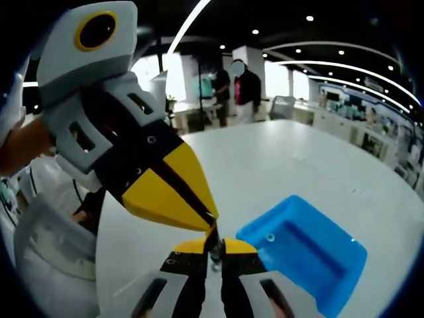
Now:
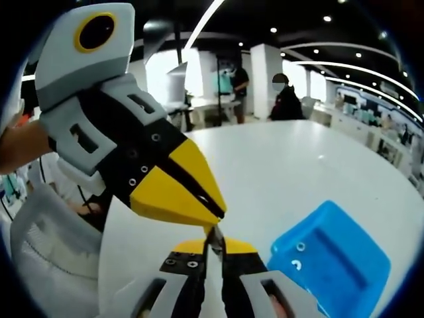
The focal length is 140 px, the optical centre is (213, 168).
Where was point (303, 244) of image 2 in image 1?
[272, 235]
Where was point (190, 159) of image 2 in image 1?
moved
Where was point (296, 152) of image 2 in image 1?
[271, 152]
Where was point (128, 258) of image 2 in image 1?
[121, 254]
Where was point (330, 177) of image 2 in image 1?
[304, 173]
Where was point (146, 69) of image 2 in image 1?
hidden
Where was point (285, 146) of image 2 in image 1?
[261, 147]
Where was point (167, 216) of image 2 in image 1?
on the gripper
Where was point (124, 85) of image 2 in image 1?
on the gripper
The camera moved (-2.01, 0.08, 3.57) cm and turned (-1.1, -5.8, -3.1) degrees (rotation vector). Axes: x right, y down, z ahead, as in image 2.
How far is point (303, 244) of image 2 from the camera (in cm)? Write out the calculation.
In image 1: (272, 235)
Lens distortion: too large to triangulate
Depth by eye ≈ 15.2 cm
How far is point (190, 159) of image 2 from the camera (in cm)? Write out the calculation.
In image 1: it moved, so can't triangulate
Depth by eye ≈ 8.0 cm
